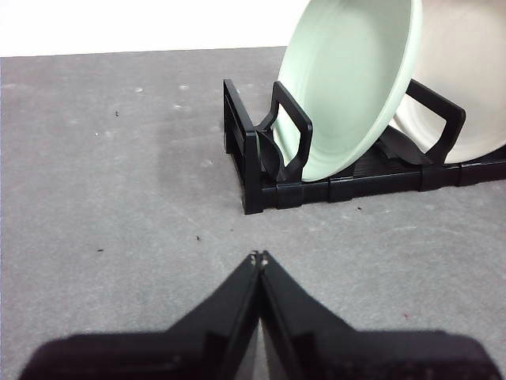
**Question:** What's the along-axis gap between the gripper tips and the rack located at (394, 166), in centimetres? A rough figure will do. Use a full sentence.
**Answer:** The approach-axis offset between the TCP and the rack located at (394, 166) is 22 centimetres.

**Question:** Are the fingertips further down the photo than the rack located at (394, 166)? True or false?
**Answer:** True.

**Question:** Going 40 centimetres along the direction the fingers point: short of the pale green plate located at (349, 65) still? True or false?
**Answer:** false

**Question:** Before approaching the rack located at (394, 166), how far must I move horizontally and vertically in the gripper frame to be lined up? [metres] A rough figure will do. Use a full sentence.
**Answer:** The alignment correction needed for the rack located at (394, 166) in the tool frame is 0.13 metres to the right and 0.03 metres down.

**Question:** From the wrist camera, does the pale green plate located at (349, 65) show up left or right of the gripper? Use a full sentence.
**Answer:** To reach the pale green plate located at (349, 65), the hand has to go right.

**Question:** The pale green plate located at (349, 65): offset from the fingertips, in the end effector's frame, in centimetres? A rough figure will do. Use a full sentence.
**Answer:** Using the gripper's own axes, the move from the fingertips to the pale green plate located at (349, 65) is 8 centimetres to the right, 6 centimetres up and 22 centimetres forward.

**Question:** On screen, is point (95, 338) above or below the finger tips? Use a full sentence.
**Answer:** In the picture, point (95, 338) is below the finger tips.

